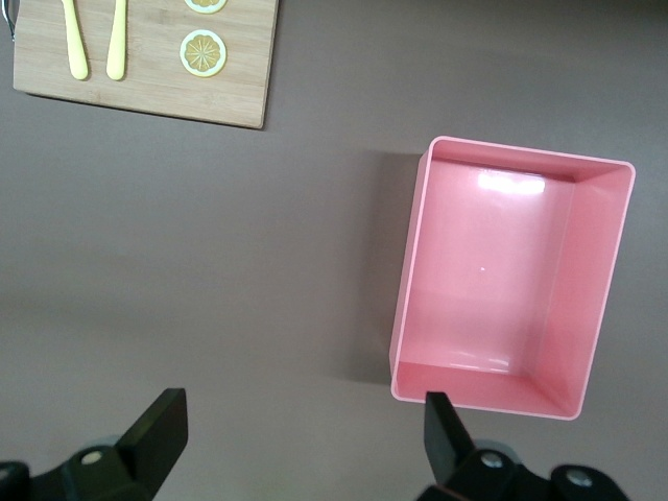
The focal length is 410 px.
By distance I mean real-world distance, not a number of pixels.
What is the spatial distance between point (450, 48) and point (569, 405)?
1.609ft

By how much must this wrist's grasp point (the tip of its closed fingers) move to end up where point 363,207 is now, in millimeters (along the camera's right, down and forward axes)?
(48, -122, 398)

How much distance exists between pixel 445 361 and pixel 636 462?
13.26 inches

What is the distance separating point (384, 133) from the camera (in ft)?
1.80

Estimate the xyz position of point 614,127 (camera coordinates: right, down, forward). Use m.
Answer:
(0.381, -0.171, 0.548)

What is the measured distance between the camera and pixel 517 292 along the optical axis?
57.8 cm

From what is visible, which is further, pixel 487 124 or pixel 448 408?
pixel 487 124

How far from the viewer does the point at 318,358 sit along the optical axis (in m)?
0.59

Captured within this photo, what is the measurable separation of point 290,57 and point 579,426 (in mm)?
678

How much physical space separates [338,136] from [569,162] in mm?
290

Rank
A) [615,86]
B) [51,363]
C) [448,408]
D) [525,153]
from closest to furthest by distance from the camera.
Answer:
[448,408], [525,153], [615,86], [51,363]

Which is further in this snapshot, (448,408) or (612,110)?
(612,110)

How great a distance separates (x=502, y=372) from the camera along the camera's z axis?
593mm

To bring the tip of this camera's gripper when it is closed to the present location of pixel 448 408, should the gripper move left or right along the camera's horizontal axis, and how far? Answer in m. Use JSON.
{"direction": "right", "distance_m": 0.048}

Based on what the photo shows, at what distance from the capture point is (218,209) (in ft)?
1.84

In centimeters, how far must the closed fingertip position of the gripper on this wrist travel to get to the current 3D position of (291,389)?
45.9

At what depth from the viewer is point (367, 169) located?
0.56 metres

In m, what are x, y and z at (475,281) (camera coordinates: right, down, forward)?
(0.198, 0.042, 0.576)

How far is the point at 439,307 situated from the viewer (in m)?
0.58

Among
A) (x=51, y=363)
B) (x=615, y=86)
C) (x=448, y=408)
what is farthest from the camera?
(x=51, y=363)

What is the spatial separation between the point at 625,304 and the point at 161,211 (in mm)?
676

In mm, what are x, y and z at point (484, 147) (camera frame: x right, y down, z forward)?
(173, -122, 470)

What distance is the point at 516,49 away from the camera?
0.54 m

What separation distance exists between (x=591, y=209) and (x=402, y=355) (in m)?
0.32

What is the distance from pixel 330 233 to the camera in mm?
566

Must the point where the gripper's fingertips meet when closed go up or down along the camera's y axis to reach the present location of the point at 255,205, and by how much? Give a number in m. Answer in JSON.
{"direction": "up", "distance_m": 0.125}

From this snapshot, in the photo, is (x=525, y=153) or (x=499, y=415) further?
(x=499, y=415)
